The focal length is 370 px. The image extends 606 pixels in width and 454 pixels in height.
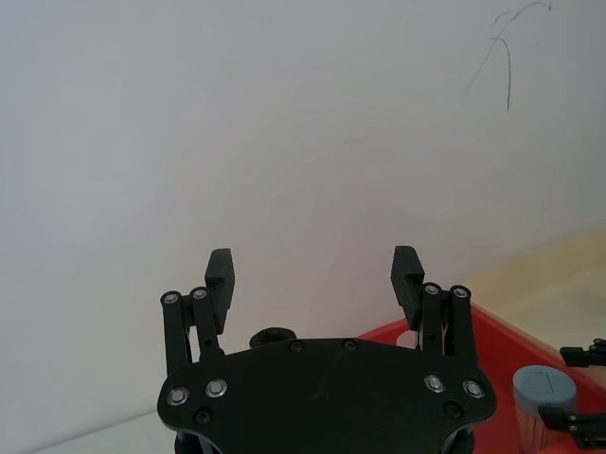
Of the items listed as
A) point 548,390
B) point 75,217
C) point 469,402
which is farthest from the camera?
point 75,217

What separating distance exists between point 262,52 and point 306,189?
0.172 m

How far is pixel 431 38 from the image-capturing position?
0.473m

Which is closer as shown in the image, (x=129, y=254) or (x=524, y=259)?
(x=129, y=254)

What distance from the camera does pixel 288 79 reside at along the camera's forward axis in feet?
1.427

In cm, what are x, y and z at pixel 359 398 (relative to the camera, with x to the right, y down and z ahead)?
(1.6, 4.7, 10.3)

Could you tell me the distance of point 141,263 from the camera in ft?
1.499

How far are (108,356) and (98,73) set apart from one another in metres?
0.336

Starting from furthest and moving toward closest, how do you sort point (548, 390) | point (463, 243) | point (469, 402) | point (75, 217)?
1. point (463, 243)
2. point (75, 217)
3. point (548, 390)
4. point (469, 402)

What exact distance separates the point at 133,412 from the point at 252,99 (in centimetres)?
43.9

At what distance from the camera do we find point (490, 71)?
0.514 meters

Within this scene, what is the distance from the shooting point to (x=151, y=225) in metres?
0.450

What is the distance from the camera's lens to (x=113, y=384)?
47.9cm

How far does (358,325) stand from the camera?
582 mm

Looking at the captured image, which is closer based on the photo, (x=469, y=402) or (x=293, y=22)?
(x=469, y=402)

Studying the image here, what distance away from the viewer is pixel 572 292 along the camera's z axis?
0.617 metres

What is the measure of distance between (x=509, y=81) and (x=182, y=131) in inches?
17.96

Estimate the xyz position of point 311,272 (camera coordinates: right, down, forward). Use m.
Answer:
(0.013, 0.064, 0.538)

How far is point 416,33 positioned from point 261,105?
8.56 inches

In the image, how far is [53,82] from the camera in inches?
14.54

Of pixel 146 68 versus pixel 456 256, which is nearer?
pixel 146 68

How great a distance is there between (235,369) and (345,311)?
473 millimetres

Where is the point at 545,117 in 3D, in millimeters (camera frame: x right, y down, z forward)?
(370, -168, 560)
